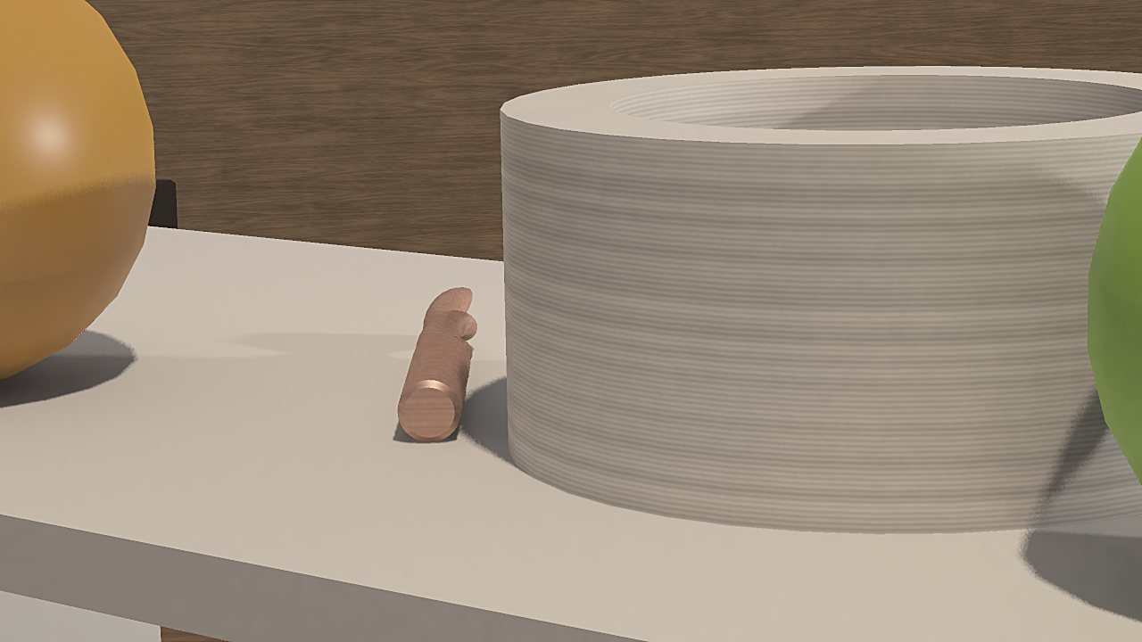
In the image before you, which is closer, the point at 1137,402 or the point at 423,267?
the point at 1137,402

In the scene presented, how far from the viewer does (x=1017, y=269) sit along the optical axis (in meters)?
0.333

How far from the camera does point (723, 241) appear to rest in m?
0.337

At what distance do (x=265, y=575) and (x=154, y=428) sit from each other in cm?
8.2

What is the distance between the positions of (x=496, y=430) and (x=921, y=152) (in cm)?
9.5

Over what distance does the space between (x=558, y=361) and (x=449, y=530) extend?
0.030 metres

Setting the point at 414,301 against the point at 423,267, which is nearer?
the point at 414,301

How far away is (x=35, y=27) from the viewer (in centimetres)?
41.2

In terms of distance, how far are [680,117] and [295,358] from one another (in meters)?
0.087

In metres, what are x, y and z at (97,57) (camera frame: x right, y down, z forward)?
(-0.072, -0.040, 0.421)

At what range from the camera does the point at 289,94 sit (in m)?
3.918

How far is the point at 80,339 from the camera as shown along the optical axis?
47.9 centimetres

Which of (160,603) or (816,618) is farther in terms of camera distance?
(160,603)

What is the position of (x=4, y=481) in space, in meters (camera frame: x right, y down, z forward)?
(-0.077, 0.022, 0.375)

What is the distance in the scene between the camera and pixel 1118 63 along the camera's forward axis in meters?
4.045

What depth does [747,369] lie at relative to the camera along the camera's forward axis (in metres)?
0.339

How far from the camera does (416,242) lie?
13.043 ft

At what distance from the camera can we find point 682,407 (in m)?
0.345

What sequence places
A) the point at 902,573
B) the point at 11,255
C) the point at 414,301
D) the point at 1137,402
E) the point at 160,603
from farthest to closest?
the point at 414,301
the point at 11,255
the point at 160,603
the point at 902,573
the point at 1137,402

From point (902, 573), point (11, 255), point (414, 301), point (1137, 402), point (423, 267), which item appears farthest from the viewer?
point (423, 267)

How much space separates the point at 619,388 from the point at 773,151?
3.9 centimetres

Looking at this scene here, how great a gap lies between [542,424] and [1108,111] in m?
0.098

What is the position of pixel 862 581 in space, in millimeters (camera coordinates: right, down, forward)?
(34, 30, 317)
